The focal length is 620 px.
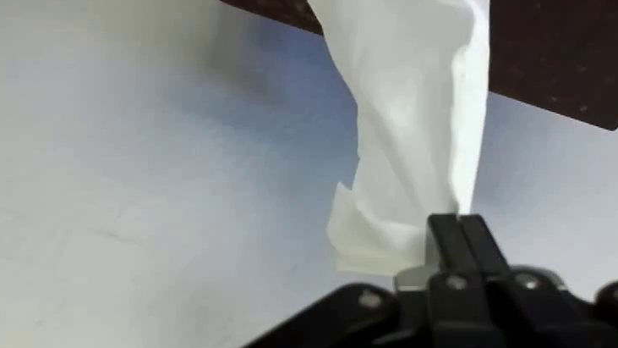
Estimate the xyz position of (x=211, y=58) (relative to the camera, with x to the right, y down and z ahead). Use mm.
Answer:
(-139, -167, 905)

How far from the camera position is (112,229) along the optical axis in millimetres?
699

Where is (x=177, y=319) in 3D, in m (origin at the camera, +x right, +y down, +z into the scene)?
(-0.139, 0.154, 0.664)

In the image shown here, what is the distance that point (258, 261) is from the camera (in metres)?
0.737

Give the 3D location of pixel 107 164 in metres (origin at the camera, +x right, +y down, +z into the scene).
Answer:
(-0.234, -0.011, 0.743)

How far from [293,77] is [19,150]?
39.3 cm

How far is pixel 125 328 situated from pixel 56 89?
0.319 m

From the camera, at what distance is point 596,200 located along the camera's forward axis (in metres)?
1.030

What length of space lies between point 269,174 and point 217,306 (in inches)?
7.88

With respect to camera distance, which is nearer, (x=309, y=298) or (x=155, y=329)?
(x=155, y=329)

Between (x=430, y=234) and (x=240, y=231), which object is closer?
(x=430, y=234)

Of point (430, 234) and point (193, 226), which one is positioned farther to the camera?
point (193, 226)

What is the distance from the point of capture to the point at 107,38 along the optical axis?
856 millimetres

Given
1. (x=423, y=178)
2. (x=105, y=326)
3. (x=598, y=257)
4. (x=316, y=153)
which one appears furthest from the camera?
(x=598, y=257)

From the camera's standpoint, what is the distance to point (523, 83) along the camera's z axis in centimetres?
65.3

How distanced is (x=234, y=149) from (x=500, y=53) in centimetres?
36.4

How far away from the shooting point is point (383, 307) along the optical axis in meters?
0.117

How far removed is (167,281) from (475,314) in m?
0.608

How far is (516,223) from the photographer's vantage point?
928 millimetres

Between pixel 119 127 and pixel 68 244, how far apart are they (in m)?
0.170

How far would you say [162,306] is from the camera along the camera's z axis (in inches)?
26.28

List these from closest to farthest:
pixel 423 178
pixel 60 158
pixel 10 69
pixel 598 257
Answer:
pixel 423 178
pixel 60 158
pixel 10 69
pixel 598 257

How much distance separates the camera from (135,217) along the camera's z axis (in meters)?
0.716
